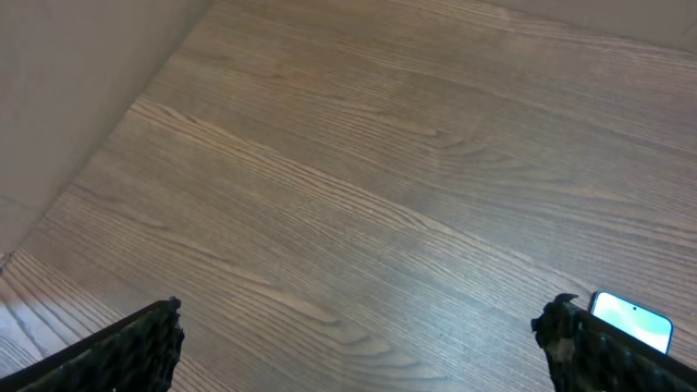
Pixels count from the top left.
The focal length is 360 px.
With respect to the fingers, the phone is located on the right.
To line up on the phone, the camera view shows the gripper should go down.
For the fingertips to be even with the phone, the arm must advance 21 cm.
